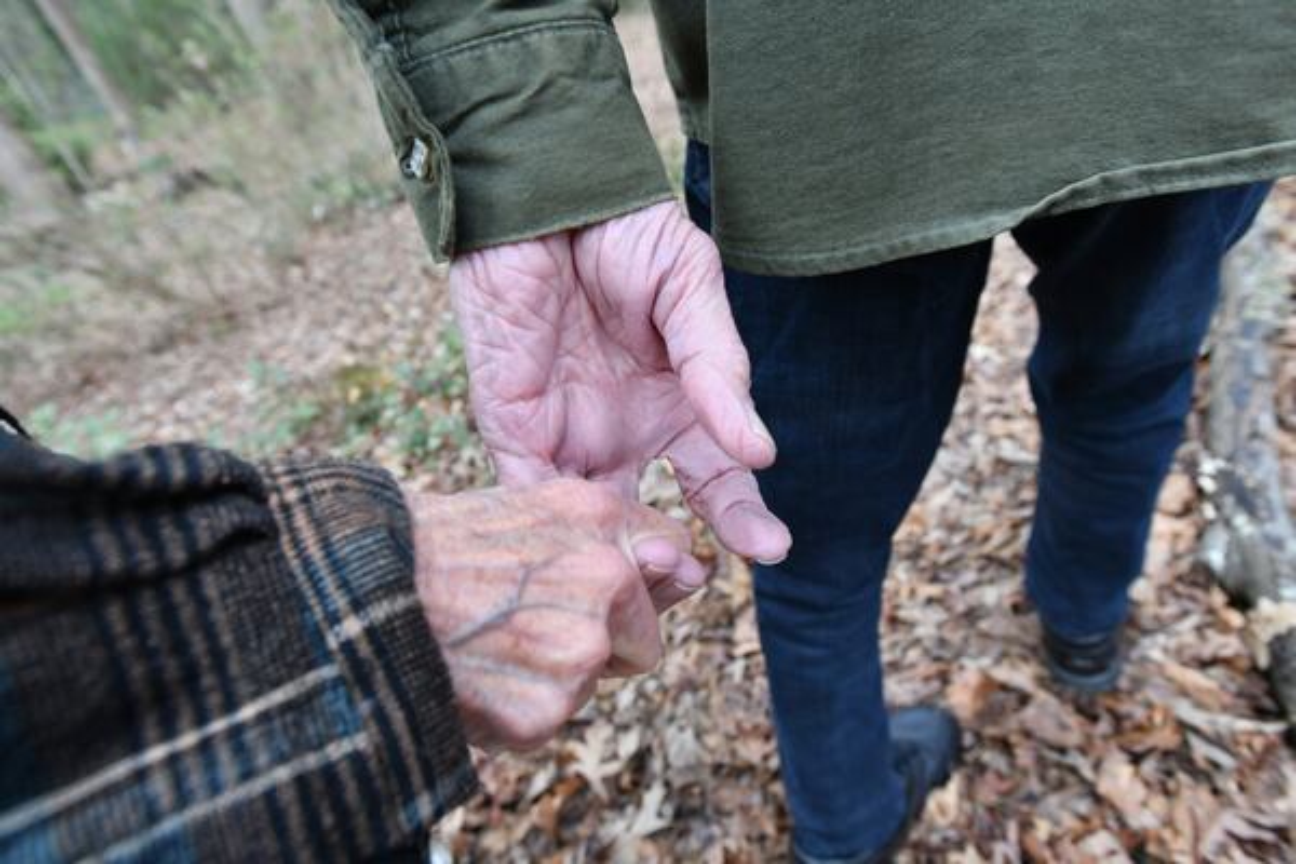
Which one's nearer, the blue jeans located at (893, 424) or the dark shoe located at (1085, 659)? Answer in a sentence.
Weighing the blue jeans located at (893, 424) against the dark shoe located at (1085, 659) for camera distance, the nearer is the blue jeans.

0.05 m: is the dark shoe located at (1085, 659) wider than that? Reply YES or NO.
YES.

